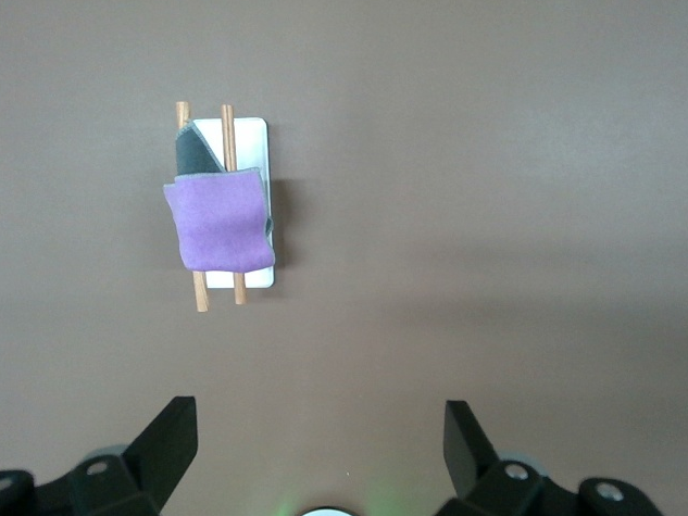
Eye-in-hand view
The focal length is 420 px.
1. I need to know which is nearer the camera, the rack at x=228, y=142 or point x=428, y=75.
the rack at x=228, y=142
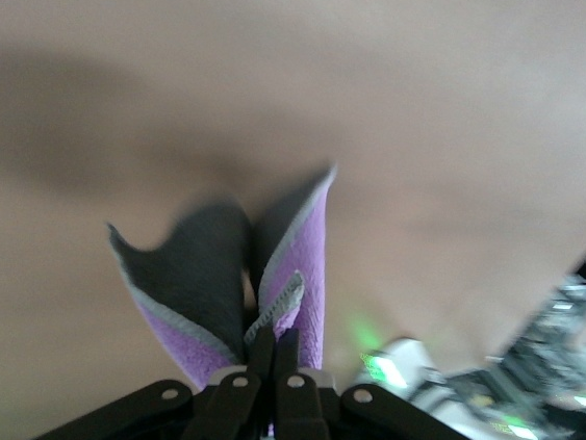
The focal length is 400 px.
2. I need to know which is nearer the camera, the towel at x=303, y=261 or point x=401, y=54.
the towel at x=303, y=261
